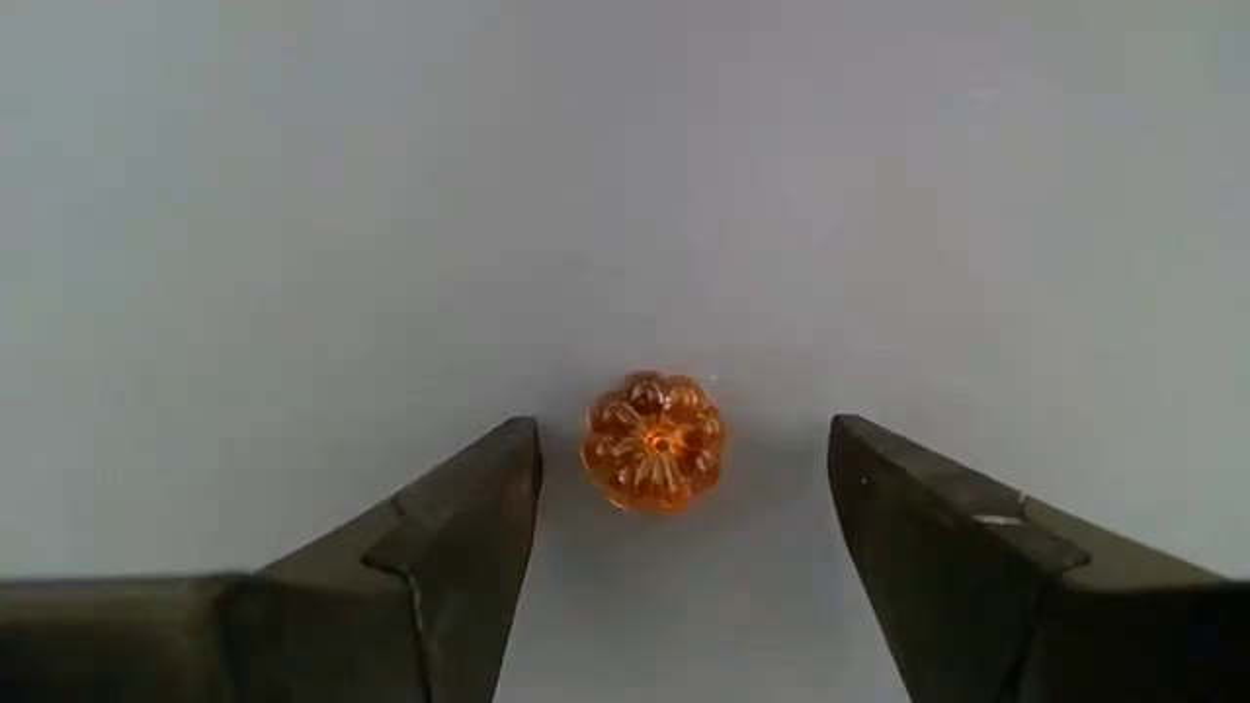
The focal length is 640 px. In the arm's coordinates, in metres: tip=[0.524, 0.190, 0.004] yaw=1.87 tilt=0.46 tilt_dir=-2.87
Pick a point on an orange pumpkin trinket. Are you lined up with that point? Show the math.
Orange pumpkin trinket: pixel (655, 442)
Spot straight below the gripper: (683, 457)
Offset right in the image ~ -0.005 m
Offset up in the image ~ 0.003 m
Image right, in the arm's axes = (cos(yaw), sin(yaw)) = (cos(1.87), sin(1.87)) = (-0.295, 0.956)
Image up, in the arm's axes = (-sin(yaw), cos(yaw)) = (-0.956, -0.295)
Move = offset right * image right + offset up * image up = -0.005 * (-0.295, 0.956) + 0.003 * (-0.956, -0.295) = (-0.001, -0.006) m
Target = tip + move = (0.524, 0.190) + (-0.001, -0.006) = (0.523, 0.184) m
Distance to move = sqrt((-0.001)**2 + (-0.006)**2) = 0.006 m
Lined up (within 0.02 m)? 0.006 < 0.02, so yes
